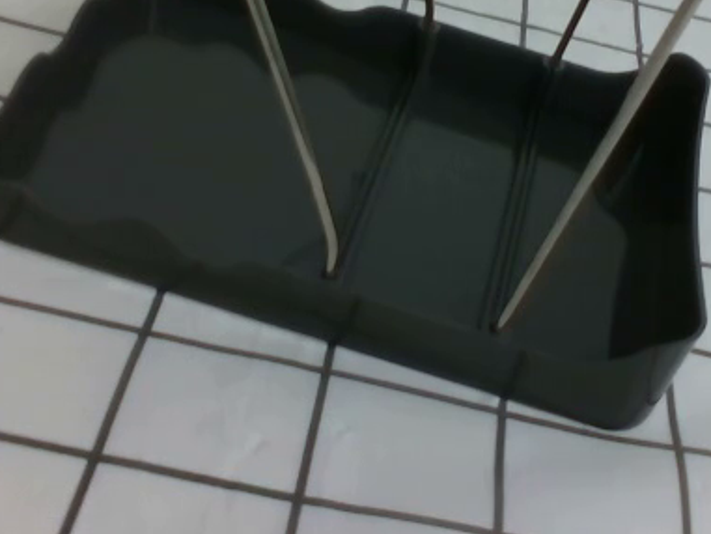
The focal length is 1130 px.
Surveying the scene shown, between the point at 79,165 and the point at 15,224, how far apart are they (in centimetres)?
3.8

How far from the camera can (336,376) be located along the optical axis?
0.307 metres

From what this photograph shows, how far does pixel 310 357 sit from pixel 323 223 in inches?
2.04

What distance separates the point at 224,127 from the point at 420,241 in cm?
7.6

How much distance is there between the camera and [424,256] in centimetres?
34.7

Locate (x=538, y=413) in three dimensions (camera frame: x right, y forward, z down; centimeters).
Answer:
(5.0, 31.2, 4.0)

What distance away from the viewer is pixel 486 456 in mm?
299

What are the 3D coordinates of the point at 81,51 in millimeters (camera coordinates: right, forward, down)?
(-90, 375, -71)

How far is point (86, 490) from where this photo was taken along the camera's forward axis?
0.271 m

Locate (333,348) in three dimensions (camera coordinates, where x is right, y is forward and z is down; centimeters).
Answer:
(-0.6, 31.4, 2.2)

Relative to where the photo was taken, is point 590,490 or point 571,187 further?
point 571,187

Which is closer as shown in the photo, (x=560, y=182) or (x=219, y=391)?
(x=219, y=391)

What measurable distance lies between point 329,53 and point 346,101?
26mm

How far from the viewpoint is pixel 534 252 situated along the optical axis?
1.173ft

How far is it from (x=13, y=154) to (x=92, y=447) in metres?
0.105

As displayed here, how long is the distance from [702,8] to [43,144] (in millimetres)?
293

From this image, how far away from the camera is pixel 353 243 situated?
1.133 feet

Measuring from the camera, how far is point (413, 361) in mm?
311

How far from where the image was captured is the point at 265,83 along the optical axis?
0.390 m

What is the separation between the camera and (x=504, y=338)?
1.078 ft
